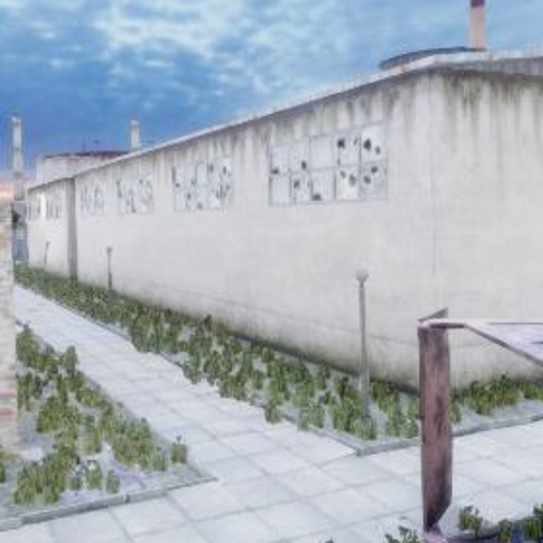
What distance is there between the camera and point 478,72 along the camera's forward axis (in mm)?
16317

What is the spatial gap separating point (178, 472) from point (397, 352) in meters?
7.61

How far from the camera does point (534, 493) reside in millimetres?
11389

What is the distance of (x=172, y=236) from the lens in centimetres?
2846

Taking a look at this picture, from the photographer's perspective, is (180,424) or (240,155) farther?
(240,155)

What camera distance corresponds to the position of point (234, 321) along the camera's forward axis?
24095 mm

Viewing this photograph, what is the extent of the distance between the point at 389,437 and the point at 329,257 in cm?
659

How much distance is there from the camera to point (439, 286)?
16.0 meters

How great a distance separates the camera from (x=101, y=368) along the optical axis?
1892 cm

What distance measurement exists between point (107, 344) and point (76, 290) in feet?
53.9

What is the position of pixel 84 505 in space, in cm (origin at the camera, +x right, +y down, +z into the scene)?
(-300, 369, 964)

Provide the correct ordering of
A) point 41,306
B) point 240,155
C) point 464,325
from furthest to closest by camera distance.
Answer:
1. point 41,306
2. point 240,155
3. point 464,325

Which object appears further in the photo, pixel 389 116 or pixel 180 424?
pixel 389 116

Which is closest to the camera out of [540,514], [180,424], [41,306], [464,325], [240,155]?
[464,325]

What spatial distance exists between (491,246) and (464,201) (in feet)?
4.64

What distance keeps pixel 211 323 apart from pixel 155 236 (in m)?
7.25

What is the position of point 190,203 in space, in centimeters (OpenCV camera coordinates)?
(-651, -527, 4744)

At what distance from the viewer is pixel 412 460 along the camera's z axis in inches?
493

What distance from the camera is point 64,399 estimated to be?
15299 millimetres

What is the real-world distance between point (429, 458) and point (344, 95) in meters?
11.3

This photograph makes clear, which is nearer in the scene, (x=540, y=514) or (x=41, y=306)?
(x=540, y=514)

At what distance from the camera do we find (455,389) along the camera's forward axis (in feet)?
54.0

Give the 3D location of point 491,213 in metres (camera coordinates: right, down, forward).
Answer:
(5.22, -1.51, 16.82)
